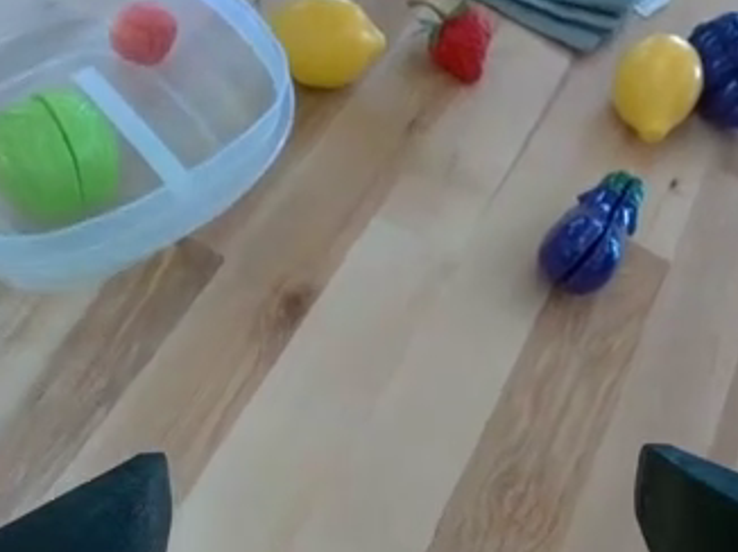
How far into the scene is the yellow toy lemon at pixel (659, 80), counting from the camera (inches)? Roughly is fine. Somewhere near 14 inches.
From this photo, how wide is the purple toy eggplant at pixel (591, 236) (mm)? The purple toy eggplant at pixel (591, 236): about 30 millimetres.
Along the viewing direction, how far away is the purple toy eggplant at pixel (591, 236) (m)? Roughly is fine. I'd say 0.32 metres.
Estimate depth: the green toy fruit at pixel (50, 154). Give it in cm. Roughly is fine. 28 centimetres from the camera.
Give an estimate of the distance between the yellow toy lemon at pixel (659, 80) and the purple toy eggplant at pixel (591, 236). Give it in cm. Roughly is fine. Straight line: 11 centimetres.
